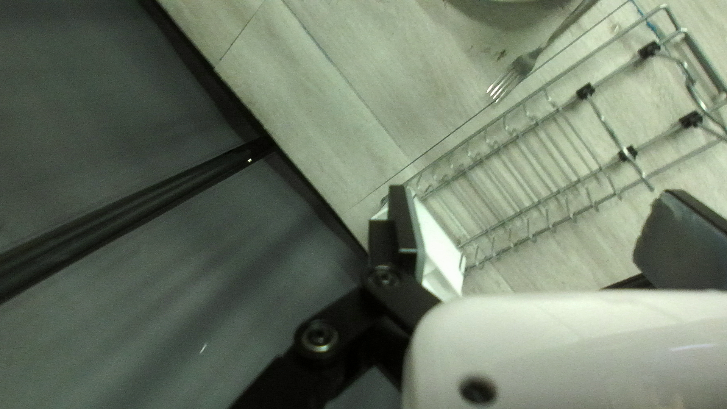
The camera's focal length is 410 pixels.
Of the surface at column 132, row 38 and the surface at column 669, row 356, the one in front from the camera's view is the surface at column 669, row 356.
Of the pair the surface at column 64, row 340 and the surface at column 377, row 195, the one farther out is the surface at column 377, row 195.
The surface at column 139, row 63 is at a depth of twenty-five inches.
The distance of the surface at column 377, row 195 from the surface at column 669, row 356 is about twenty-two inches.
From the viewpoint of this photo, the surface at column 461, row 39 is twenty inches away.
The Euclidean distance from the surface at column 139, row 63 to the surface at column 132, row 38 measures two inches.
